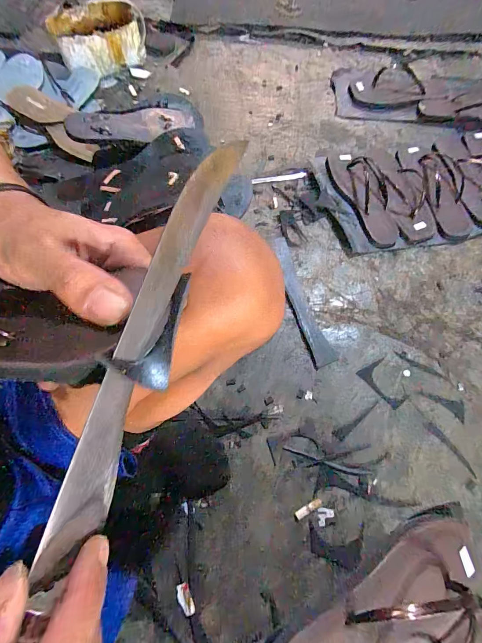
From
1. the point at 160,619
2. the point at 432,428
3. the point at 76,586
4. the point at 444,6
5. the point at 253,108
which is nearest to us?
the point at 76,586

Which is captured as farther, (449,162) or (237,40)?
(237,40)

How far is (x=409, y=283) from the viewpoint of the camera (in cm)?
60.7

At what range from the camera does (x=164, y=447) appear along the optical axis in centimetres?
48.7

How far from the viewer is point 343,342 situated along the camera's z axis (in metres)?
0.551

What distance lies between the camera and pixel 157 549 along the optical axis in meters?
0.451

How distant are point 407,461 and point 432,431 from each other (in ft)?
0.210

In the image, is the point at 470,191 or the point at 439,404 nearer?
the point at 439,404

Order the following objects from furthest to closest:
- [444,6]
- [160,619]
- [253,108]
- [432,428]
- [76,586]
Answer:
[444,6], [253,108], [432,428], [160,619], [76,586]

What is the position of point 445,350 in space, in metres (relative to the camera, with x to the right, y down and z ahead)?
(0.344, 0.049, 0.551)

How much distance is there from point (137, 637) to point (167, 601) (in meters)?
0.047

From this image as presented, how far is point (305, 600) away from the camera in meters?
0.409

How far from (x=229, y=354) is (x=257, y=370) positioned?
0.281 meters

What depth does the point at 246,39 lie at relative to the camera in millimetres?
847

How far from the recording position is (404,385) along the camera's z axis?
0.526 meters

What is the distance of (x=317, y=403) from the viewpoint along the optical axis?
514 millimetres

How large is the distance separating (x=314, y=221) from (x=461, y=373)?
0.373m

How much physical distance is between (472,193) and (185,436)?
2.365 feet

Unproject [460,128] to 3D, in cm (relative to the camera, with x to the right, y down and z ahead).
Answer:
(48.8, -43.0, 73.0)

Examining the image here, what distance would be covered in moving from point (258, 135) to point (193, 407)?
2.010 feet

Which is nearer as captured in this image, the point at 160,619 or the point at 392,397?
the point at 160,619

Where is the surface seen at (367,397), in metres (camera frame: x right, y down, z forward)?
(0.200, 0.120, 0.519)

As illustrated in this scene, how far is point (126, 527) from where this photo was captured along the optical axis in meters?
0.456
